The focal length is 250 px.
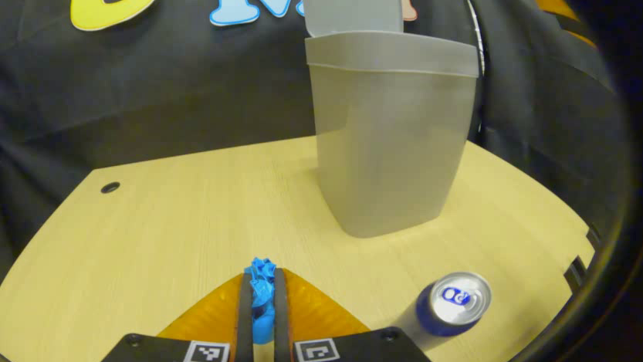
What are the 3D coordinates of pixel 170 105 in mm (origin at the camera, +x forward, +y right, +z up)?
(540, -395, 232)

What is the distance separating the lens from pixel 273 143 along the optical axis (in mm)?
709

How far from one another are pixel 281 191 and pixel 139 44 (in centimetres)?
56.7

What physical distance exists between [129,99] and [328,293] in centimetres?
69.1

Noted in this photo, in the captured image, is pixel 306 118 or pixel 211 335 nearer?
pixel 211 335

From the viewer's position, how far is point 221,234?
366 millimetres

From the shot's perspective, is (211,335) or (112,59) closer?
(211,335)

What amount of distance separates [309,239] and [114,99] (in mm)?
644

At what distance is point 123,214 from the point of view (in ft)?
1.236

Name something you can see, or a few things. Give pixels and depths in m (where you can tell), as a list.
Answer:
- tabletop (167, 229): 0.359 m
- pop can (451, 302)
- crumpled paper (261, 299): 0.107 m
- garbage bin (387, 137): 0.275 m

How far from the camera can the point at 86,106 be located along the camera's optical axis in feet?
1.392

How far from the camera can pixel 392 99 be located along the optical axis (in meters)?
0.251

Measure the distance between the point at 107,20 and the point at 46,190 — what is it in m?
0.699

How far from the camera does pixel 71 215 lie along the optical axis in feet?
1.119

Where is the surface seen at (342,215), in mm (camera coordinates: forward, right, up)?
(373, 33, -60)

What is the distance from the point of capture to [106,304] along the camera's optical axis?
0.199 m

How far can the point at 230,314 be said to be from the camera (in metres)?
0.086
